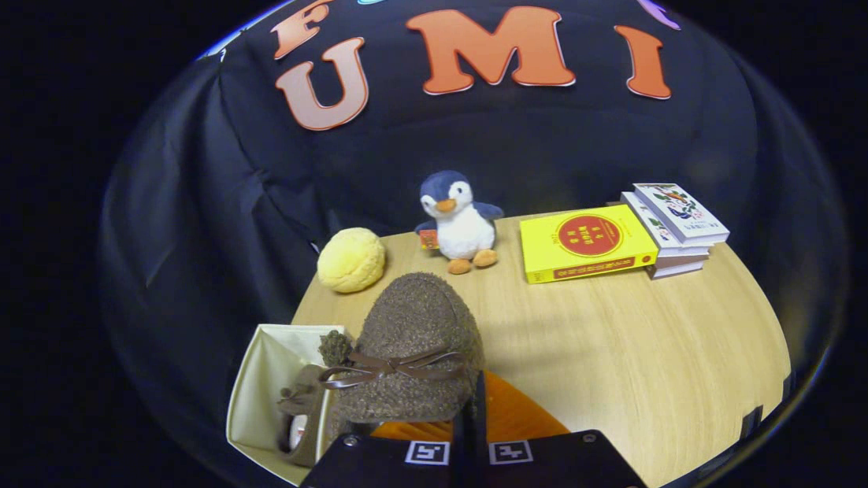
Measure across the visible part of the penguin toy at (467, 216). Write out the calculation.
Actual size ≈ 13.4 cm
Edges: (436, 229), (496, 206)
Size in the image = √((496 − 436)² + (229 − 206)²) = 64 px
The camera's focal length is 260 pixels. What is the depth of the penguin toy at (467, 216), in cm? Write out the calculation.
Distance from the camera = focal length × actual size / size in the image = 260 × 13.4 / 64 = 54.4 cm
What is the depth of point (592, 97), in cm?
44.2
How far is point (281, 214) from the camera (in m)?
0.740
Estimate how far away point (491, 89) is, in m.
0.463
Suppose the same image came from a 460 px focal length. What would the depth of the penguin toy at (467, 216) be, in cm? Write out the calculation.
Distance from the camera = focal length × actual size / size in the image = 460 × 13.4 / 64 = 96.3 cm
